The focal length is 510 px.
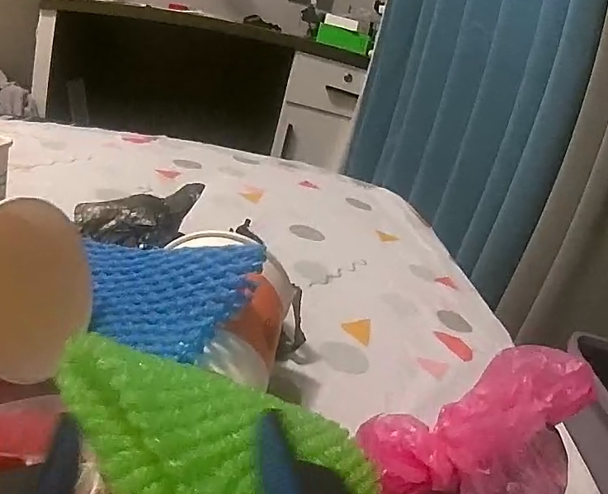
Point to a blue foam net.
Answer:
(171,294)

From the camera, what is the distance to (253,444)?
0.408 ft

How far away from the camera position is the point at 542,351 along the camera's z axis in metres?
0.197

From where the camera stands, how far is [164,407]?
0.112m

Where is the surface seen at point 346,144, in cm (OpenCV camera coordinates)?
(12.9, -29.3, 145.9)

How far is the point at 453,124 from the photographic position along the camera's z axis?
0.890 meters

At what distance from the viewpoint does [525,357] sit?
19.8 centimetres

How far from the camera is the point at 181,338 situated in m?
0.171

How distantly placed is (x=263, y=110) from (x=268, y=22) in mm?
566

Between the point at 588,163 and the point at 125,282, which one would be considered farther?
the point at 588,163

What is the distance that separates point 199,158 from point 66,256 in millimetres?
400

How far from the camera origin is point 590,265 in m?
0.511

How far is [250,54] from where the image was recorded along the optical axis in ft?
4.684

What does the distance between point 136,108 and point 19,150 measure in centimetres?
120.9

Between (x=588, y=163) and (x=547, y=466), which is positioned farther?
(x=588, y=163)

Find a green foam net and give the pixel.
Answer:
[187,434]

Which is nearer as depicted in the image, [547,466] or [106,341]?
[106,341]

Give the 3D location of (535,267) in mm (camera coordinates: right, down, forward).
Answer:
(292, 17, 590)

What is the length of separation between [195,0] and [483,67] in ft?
4.314
